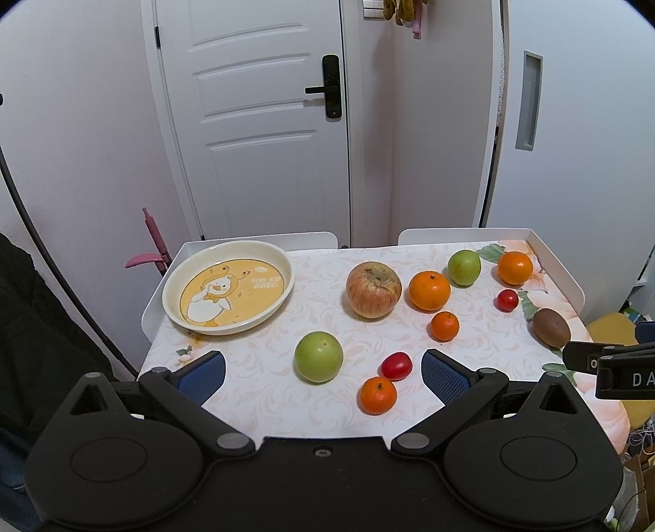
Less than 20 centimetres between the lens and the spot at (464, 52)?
No.
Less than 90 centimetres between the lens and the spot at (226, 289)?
Yes.
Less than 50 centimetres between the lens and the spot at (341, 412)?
Yes.
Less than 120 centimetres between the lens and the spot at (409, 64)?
Yes.
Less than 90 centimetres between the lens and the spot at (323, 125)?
No.
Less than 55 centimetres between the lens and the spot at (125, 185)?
No.
